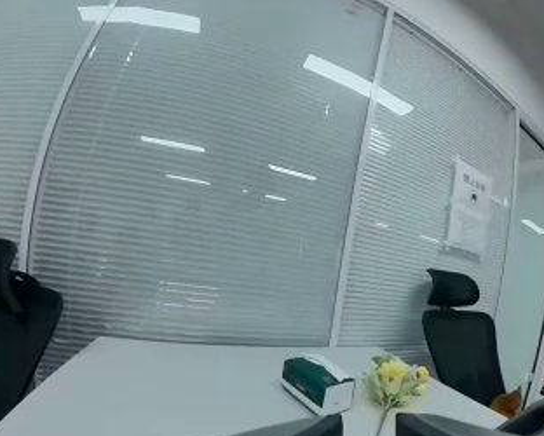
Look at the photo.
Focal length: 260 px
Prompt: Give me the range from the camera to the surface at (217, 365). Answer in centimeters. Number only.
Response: 65.4

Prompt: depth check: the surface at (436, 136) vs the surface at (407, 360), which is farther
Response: surface at (436, 136)

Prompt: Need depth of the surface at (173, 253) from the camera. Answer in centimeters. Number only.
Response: 86.3

